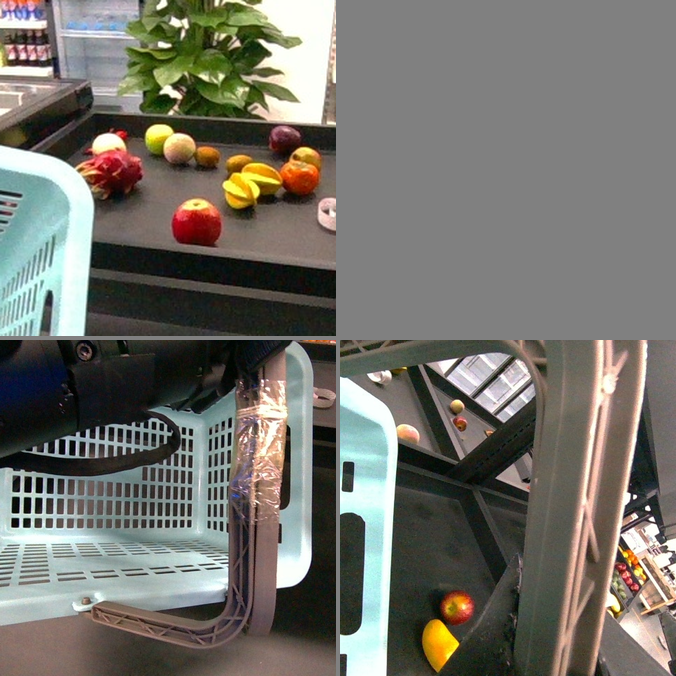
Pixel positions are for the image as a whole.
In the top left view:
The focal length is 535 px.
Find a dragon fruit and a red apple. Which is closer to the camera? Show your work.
Dragon fruit: pixel (110, 172), depth ≈ 117.7 cm
Red apple: pixel (196, 221), depth ≈ 98.7 cm
Compare the depths: 98.7 < 117.7
Closer to the camera: red apple
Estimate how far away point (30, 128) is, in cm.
130.6
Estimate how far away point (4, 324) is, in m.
0.465
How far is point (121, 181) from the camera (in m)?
1.194
